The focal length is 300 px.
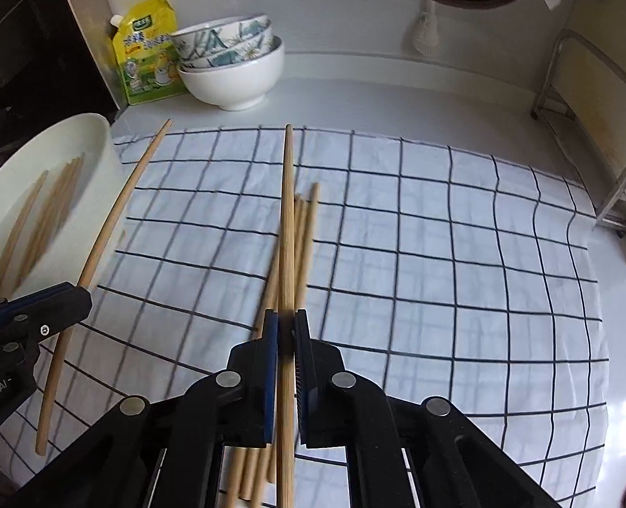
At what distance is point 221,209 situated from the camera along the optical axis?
0.260 m

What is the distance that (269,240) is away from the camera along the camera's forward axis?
0.788 ft

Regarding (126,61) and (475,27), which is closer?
(475,27)

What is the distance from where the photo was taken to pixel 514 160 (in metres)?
0.291

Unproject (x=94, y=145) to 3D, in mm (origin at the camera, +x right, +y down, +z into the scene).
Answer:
(-264, -135, 282)

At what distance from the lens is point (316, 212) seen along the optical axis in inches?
9.90

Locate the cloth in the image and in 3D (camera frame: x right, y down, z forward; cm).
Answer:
[429,235], at (9.7, -1.5, 23.7)

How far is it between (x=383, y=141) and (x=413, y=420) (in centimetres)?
24.4

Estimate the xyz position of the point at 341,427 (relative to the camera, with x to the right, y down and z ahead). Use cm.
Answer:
(0.8, 4.4, 6.8)

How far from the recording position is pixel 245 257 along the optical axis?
0.232m

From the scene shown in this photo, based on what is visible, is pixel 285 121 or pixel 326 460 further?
pixel 285 121

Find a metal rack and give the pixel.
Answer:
(597,122)

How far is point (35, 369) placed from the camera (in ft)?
0.582

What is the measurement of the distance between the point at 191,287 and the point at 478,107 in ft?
1.394

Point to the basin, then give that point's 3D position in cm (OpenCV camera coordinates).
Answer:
(36, 191), at (-36.4, -8.4, 26.9)

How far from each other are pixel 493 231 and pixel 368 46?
11.75 inches

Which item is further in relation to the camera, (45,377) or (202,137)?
(202,137)

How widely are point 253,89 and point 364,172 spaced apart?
168 millimetres

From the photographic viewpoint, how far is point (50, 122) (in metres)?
0.398

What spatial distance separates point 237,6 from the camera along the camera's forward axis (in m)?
0.305
